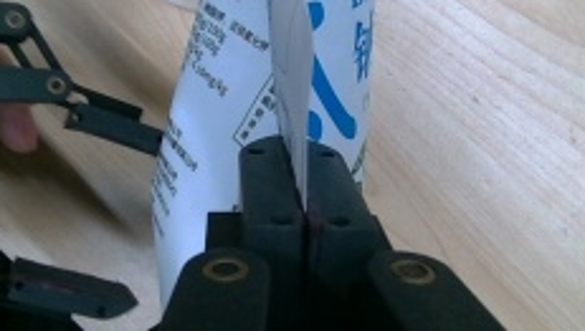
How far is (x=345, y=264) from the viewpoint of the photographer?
0.270 ft

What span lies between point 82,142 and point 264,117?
0.458ft

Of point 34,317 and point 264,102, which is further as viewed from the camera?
point 34,317

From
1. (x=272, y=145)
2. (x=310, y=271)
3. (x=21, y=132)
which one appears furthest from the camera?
(x=21, y=132)

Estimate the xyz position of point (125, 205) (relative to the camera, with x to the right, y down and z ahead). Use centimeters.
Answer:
(-7.5, 1.8, 23.9)

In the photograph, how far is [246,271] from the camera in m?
0.074

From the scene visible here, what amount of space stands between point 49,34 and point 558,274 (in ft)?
0.827

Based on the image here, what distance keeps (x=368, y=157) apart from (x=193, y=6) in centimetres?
10.2

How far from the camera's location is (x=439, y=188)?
252mm

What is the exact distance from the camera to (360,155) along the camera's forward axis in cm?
14.4

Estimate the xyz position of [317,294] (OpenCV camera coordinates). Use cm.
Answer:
(0.4, 1.9, 8.3)

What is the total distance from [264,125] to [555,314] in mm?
195

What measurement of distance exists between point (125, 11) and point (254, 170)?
17.0 cm

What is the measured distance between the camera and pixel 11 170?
0.234m

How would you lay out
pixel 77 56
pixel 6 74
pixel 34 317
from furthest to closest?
1. pixel 34 317
2. pixel 77 56
3. pixel 6 74

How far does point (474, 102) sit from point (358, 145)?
0.133m

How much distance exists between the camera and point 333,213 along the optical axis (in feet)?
0.282

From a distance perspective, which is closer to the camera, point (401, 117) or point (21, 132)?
point (21, 132)

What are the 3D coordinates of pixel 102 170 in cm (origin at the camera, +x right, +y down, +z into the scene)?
(-8.5, 0.2, 23.8)

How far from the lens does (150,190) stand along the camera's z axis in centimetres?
24.0

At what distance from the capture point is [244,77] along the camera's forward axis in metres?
0.125

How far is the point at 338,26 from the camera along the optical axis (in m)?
0.112

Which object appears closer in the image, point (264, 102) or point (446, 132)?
point (264, 102)
